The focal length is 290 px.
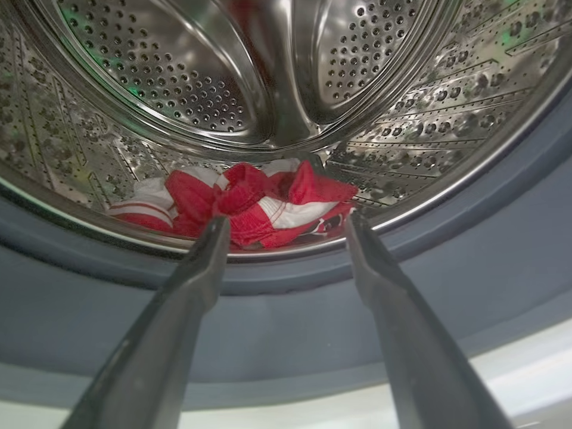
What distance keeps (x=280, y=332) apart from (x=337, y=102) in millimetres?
351

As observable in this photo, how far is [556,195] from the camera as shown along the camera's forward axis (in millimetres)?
132

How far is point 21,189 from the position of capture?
0.152 m

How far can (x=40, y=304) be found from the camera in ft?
0.424

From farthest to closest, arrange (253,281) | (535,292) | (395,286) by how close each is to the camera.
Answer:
(253,281) → (535,292) → (395,286)

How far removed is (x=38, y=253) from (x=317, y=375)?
15.0 centimetres

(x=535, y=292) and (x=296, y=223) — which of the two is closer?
(x=535, y=292)

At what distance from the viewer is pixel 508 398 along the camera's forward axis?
183 millimetres

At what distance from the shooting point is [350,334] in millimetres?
158

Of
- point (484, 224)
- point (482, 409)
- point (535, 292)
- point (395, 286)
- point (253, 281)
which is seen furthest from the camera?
point (253, 281)

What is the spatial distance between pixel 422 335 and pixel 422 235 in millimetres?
134

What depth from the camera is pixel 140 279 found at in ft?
0.570

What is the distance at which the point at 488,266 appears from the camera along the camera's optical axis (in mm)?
146

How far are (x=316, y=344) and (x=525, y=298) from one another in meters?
0.102

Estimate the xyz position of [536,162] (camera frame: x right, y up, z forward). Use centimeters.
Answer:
(12.8, 2.6, 14.3)

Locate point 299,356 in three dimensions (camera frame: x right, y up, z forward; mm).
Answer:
(7, -74, 154)

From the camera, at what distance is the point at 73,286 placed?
145 millimetres

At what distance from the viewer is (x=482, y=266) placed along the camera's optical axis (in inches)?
5.81

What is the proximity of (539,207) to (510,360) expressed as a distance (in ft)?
0.338

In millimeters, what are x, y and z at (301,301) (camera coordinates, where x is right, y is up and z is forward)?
(9, -54, 182)

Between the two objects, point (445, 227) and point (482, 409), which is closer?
point (482, 409)

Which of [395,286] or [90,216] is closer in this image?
[395,286]

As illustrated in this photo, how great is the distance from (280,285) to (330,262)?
0.128 ft
